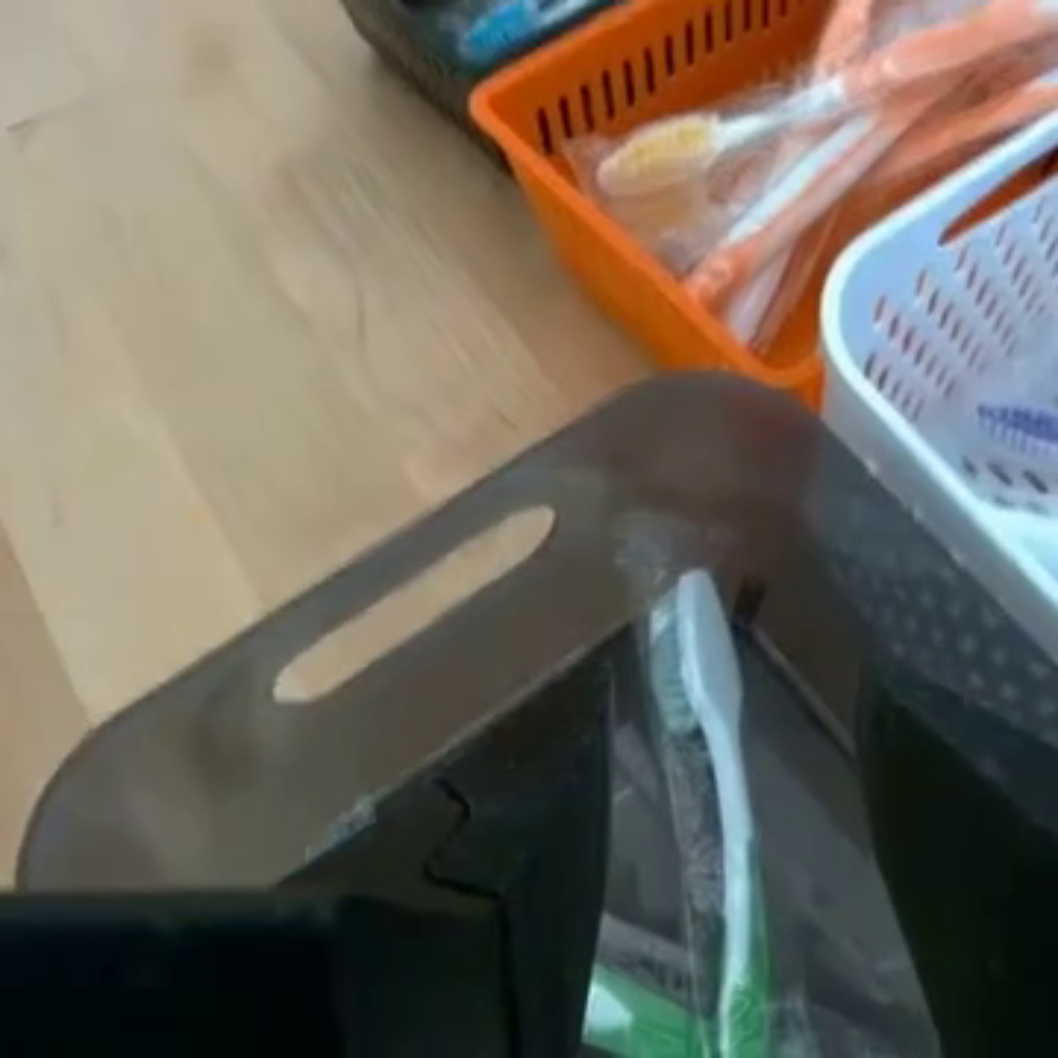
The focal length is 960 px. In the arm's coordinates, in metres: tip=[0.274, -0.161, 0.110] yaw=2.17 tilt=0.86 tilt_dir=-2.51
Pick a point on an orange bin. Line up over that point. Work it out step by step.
Orange bin: pixel (665, 57)
Spot straight below the gripper: (711, 840)
Gap right in the image ~ -0.006 m
Gap up in the image ~ 0.195 m
Image right, in the arm's axes = (cos(yaw), sin(yaw)) = (cos(2.17), sin(2.17)) = (-0.564, 0.826)
Image up, in the arm's axes = (-sin(yaw), cos(yaw)) = (-0.826, -0.564)
Move = gap right * image right + gap up * image up = -0.006 * (-0.564, 0.826) + 0.195 * (-0.826, -0.564) = (-0.158, -0.115) m
Target = tip + move = (0.274, -0.161) + (-0.158, -0.115) = (0.116, -0.276) m
Distance to move = sqrt((-0.158)**2 + (-0.115)**2) = 0.195 m
Lined up already (within 0.02 m)? 0.195 >= 0.02, so no
